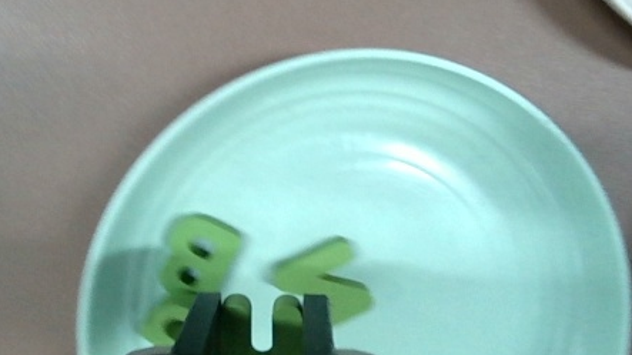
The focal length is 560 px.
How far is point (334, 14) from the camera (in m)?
0.213
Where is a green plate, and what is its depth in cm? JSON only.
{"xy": [472, 213], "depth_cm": 21.4}
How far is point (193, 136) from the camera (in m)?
0.186
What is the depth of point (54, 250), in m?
0.210
